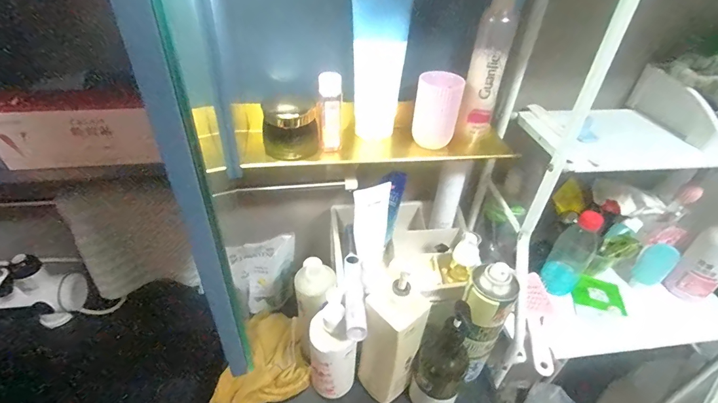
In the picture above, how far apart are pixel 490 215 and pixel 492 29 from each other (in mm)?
336

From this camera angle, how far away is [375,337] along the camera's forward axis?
0.604m

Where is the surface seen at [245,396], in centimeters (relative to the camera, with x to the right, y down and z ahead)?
(-17.6, 30.3, 59.0)

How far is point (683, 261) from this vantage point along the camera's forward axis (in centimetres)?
70.7

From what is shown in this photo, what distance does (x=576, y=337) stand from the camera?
65.9 centimetres

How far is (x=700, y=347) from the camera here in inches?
30.18

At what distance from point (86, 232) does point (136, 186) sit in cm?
9.6

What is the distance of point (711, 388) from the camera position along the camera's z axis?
785 mm

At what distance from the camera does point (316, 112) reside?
49.0cm

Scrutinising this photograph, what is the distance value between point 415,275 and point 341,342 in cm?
16.2

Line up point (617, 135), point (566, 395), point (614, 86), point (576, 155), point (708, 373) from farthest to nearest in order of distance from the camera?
1. point (566, 395)
2. point (708, 373)
3. point (614, 86)
4. point (617, 135)
5. point (576, 155)

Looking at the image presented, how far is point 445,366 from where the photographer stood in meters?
0.526

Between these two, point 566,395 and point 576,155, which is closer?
point 576,155

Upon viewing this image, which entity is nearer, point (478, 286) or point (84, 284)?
point (478, 286)

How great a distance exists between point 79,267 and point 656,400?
126.9cm

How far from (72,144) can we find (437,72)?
1.476ft

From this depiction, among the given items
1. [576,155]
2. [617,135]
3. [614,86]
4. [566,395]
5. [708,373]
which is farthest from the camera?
[566,395]

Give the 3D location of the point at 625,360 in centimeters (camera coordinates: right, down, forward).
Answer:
(80.1, 47.6, 114.1)

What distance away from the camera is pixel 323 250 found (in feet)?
2.423

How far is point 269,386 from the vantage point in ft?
1.967

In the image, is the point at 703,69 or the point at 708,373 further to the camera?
the point at 708,373

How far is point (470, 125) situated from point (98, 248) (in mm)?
582

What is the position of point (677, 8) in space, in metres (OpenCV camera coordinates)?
(0.461, -0.280, 0.552)
